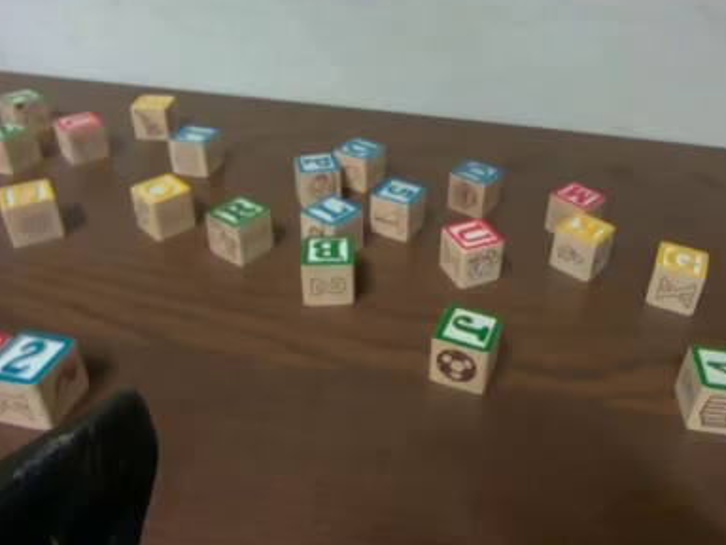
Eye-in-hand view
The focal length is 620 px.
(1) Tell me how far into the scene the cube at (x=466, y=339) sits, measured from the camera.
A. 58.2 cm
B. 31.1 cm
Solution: B
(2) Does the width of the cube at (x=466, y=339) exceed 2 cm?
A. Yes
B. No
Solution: A
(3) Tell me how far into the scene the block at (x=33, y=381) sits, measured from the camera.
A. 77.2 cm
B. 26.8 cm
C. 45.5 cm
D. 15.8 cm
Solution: B
